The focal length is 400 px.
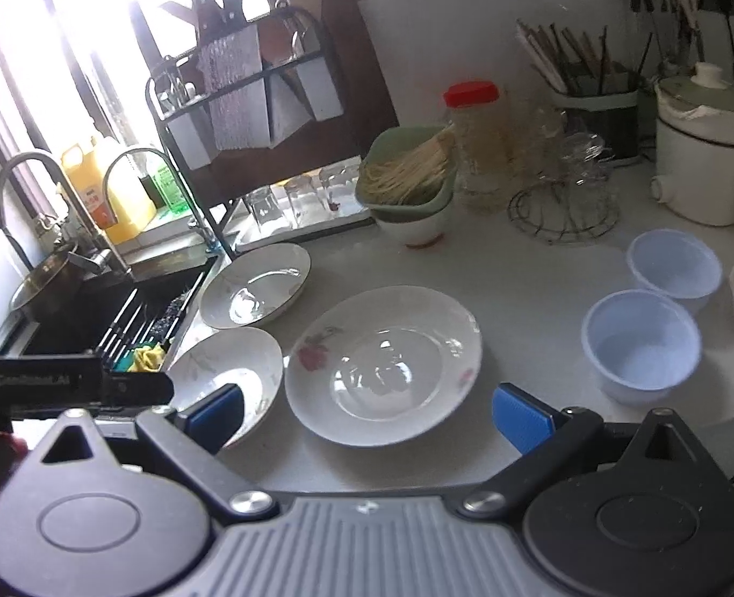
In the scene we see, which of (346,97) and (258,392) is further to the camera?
(346,97)

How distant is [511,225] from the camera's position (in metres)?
0.53

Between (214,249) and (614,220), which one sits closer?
(614,220)

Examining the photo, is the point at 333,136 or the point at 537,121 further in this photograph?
the point at 333,136

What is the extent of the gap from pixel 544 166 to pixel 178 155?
0.57 metres

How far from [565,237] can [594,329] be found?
20.2 cm

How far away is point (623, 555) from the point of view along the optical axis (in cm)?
3.7

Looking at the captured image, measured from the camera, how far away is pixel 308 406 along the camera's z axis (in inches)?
15.10

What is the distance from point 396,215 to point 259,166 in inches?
10.80

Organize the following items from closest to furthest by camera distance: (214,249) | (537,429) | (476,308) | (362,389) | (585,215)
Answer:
1. (537,429)
2. (362,389)
3. (476,308)
4. (585,215)
5. (214,249)

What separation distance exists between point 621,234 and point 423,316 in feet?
1.00

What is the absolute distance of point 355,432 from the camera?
0.35 metres

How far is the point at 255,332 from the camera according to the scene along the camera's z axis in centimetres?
47.1

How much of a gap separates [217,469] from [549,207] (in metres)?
0.58

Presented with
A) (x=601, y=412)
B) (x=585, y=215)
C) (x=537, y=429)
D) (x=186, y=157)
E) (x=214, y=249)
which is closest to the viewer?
(x=537, y=429)

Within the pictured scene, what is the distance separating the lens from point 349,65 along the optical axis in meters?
0.55

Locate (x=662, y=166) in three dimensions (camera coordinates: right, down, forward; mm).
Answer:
(433, -190, 430)

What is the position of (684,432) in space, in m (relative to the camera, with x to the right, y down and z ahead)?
(0.074, 0.032, 0.065)

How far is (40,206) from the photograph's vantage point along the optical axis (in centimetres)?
96.5

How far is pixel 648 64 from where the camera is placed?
47.5 cm

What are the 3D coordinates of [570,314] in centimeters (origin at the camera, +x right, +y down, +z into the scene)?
(22.2, 1.9, 38.7)

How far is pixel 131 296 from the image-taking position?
77.3 centimetres

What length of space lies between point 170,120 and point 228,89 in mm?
111
